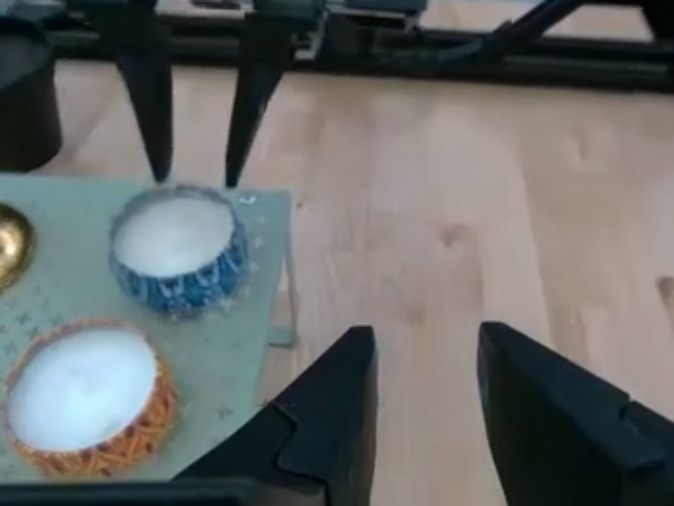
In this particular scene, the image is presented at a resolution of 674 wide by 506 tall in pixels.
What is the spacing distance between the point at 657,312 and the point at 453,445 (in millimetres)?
197

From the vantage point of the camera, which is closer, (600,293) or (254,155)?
(600,293)

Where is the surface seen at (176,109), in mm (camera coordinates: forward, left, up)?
(609, 157, 140)

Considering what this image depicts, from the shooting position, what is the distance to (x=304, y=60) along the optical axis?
641 millimetres

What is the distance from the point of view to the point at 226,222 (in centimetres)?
28.9

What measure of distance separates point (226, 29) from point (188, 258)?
0.466 meters

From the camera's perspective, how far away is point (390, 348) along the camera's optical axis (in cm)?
44.1

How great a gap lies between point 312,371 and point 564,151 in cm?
54.7

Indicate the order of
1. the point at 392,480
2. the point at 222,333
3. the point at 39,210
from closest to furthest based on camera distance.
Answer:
1. the point at 222,333
2. the point at 39,210
3. the point at 392,480

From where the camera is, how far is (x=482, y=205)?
1.739 ft

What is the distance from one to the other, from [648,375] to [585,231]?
0.440 ft

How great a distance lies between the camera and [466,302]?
1.529 ft

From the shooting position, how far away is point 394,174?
55.2 cm

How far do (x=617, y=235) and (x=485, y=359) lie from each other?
1.513 ft

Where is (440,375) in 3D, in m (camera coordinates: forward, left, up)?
(0.428, -0.072, -0.084)

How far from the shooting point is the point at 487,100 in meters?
0.622

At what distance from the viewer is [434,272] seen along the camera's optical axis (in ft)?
1.591

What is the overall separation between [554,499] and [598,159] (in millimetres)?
552

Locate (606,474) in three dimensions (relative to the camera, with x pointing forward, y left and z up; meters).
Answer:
(0.061, -0.027, -0.022)

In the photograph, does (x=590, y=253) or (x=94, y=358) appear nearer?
(x=94, y=358)

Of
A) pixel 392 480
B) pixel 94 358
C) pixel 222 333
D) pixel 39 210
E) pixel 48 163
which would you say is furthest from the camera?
pixel 48 163

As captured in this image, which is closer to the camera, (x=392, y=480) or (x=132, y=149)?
(x=392, y=480)

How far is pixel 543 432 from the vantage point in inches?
3.00
